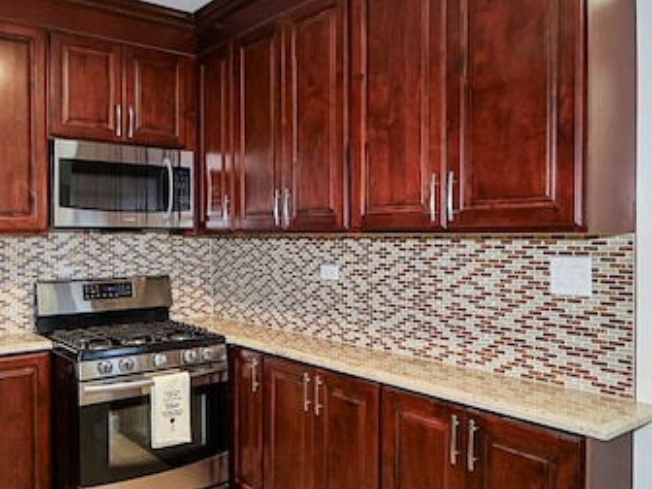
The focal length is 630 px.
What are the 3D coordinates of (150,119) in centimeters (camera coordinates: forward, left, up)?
(332, 95, 68)

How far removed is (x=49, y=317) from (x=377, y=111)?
196 centimetres

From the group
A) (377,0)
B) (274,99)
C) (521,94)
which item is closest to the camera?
(521,94)

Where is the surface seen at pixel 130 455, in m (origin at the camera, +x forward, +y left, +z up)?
(2.72, 0.88, -0.96)

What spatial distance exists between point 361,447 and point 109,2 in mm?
2477

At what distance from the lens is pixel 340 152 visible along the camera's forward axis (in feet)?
8.83

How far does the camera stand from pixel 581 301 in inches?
90.3

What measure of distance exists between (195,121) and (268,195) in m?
0.78

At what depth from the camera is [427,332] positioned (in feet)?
9.01

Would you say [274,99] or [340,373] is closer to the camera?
[340,373]

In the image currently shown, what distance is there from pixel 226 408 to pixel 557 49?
2.09 meters

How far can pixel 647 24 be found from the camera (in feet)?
7.19

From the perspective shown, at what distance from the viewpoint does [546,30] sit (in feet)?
6.81

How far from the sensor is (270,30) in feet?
10.0

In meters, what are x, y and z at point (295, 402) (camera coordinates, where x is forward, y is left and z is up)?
(2.77, 0.14, -0.70)

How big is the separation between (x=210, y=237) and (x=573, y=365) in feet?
7.03

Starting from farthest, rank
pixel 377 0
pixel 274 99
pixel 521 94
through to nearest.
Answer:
pixel 274 99 > pixel 377 0 > pixel 521 94

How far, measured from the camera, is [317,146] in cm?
281

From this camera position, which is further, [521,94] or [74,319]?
[74,319]

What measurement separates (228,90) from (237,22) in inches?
13.3

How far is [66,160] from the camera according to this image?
2942mm

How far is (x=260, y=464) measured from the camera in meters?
2.94
